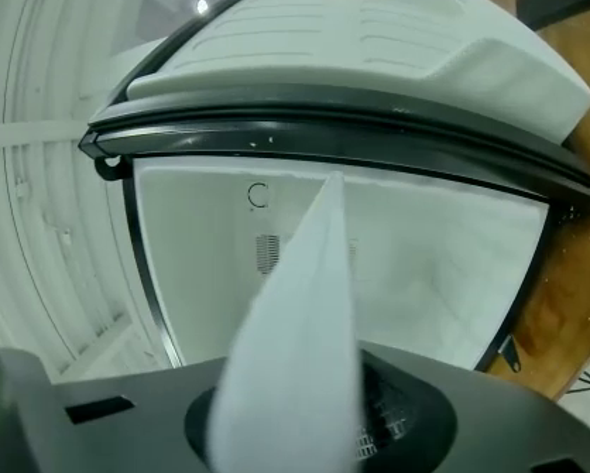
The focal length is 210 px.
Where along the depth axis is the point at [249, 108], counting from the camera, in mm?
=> 107 millimetres from the camera.
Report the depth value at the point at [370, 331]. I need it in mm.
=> Its depth is about 416 millimetres.
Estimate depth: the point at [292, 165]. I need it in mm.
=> It's 146 millimetres away.
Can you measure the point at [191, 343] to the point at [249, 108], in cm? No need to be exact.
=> I get 31 centimetres.
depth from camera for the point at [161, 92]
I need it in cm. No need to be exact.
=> About 11 centimetres from the camera.
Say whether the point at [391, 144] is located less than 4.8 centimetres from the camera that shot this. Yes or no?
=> no
